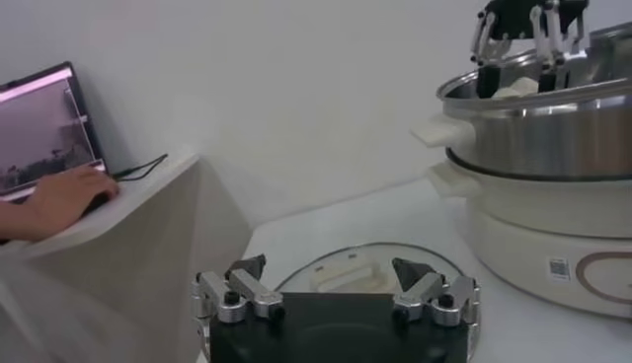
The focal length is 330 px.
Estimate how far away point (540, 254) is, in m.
0.309
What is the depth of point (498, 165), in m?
0.303
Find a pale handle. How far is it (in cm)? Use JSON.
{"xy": [452, 184], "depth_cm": 35.6}
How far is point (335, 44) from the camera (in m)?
0.619
